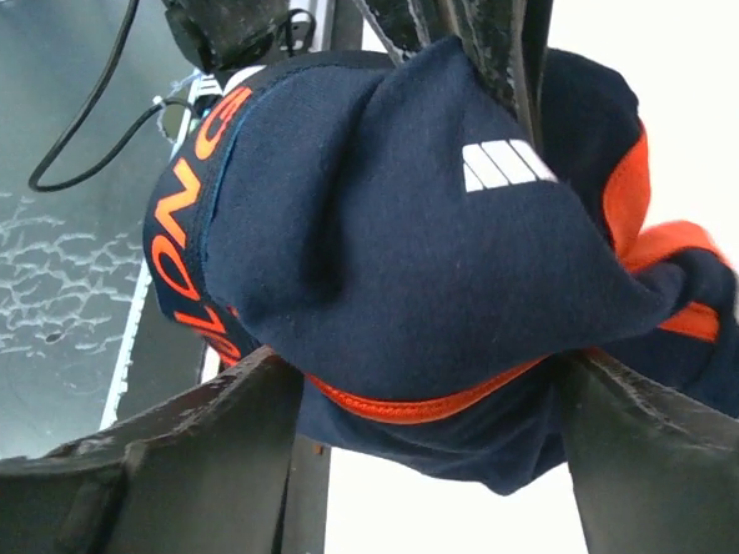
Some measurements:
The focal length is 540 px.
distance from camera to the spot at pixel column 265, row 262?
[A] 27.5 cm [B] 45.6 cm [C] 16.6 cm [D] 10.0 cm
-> D
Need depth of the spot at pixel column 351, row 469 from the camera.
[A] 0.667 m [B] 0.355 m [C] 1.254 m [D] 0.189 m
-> B
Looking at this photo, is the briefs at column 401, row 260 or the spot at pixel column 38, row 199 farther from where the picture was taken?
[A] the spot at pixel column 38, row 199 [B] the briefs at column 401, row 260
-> A
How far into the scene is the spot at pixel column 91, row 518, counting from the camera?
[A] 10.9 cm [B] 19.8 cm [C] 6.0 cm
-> C
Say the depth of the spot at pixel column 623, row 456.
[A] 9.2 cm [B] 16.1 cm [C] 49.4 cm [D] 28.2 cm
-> A
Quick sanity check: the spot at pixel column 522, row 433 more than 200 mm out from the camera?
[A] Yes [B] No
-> B
